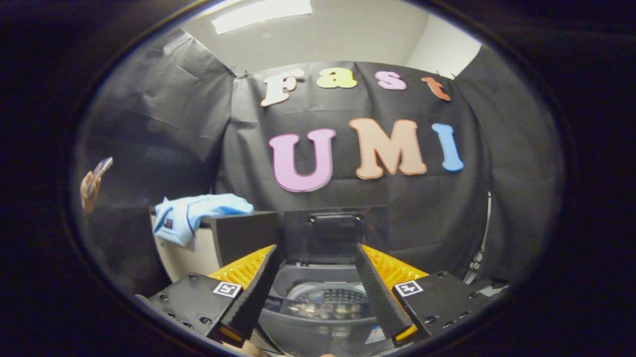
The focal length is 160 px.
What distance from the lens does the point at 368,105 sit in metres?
0.663

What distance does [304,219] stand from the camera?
1.716 feet

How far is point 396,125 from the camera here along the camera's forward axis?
2.069 ft

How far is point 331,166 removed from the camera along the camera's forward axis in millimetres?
652

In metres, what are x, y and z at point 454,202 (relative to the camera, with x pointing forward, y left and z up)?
(0.582, -0.631, -0.095)

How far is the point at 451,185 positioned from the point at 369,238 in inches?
20.25

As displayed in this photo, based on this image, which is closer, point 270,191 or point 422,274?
point 422,274

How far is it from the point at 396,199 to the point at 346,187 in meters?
0.219

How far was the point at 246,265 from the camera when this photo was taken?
9.9 cm

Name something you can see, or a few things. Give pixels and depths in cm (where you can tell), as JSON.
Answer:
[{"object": "dark panel", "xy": [243, 235], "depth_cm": 30.8}, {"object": "lid", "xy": [335, 230], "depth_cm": 49.7}, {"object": "light blue garment", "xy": [196, 213], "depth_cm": 22.0}, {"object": "washing machine", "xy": [323, 317]}]

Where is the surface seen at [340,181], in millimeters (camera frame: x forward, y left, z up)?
(653, -72, 18)

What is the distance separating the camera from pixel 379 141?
0.622m

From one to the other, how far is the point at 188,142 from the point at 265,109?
45.2cm

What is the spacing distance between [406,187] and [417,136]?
0.286 m

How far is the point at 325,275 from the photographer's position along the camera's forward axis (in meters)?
0.452

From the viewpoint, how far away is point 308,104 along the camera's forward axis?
2.300 ft

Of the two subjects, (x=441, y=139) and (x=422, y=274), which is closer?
(x=422, y=274)
